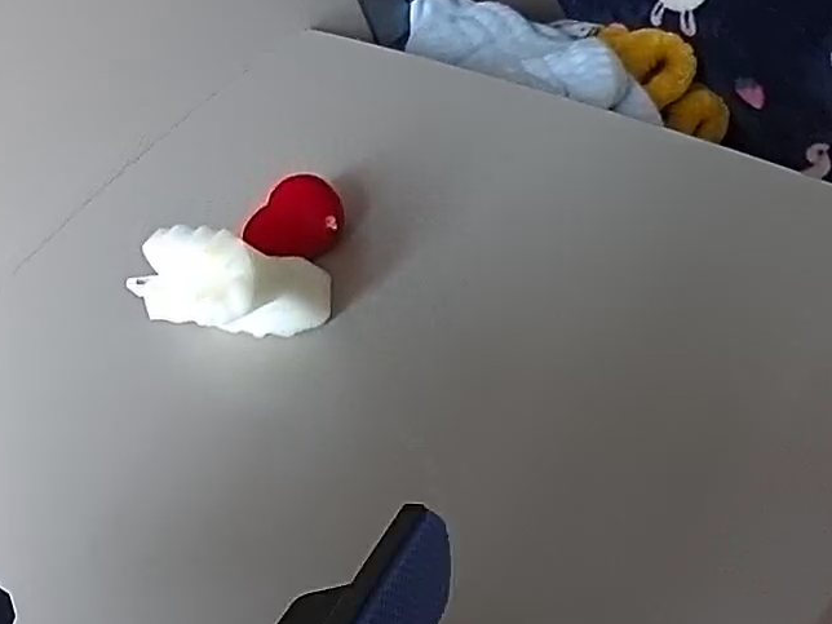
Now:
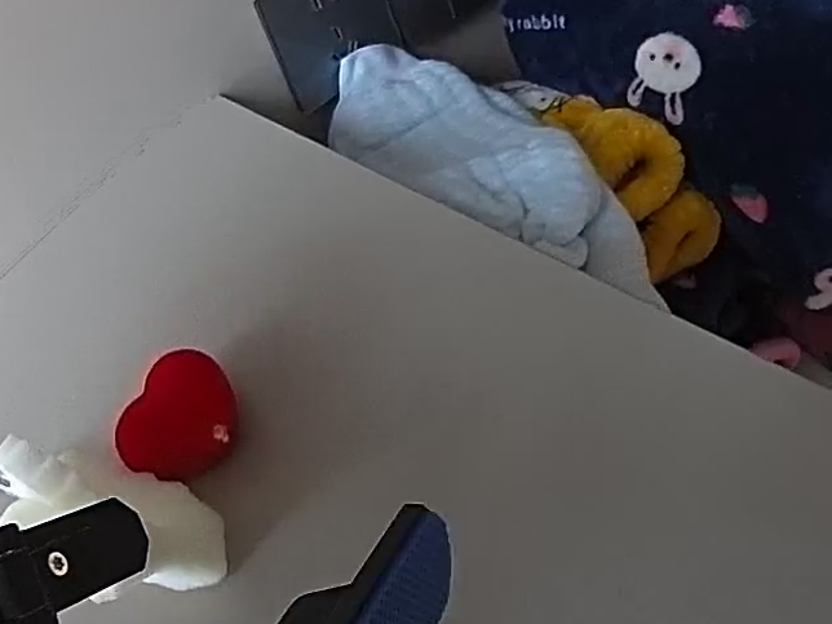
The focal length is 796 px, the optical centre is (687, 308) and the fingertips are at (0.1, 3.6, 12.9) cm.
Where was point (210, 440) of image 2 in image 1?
[323, 228]
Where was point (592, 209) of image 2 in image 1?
[620, 92]
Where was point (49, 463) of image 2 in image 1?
[199, 233]
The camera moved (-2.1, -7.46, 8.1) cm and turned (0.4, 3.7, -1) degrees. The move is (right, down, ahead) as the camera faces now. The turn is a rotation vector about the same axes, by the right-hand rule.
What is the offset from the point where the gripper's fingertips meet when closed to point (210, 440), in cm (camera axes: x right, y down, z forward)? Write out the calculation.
Match in image 1: (323, 228)
Lens distortion: too large to triangulate
Depth by eye ≈ 21.5 cm
Right of the camera ≈ -15.0 cm
Down from the camera ≈ 4.1 cm
Offset = (right, down, depth) − fingertips = (-15.0, 4.1, 21.5) − (0.1, 3.6, 12.9) = (-15.1, 0.5, 8.6) cm
Between the fingers? no
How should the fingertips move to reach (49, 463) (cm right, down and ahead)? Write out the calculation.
Match in image 1: (199, 233)
Lens distortion: too large to triangulate
Depth by eye ≈ 16.7 cm
Right of the camera ≈ -17.9 cm
Down from the camera ≈ 4.4 cm
Offset = (right, down, depth) − fingertips = (-17.9, 4.4, 16.7) − (0.1, 3.6, 12.9) = (-18.0, 0.8, 3.8) cm
Between the fingers? no
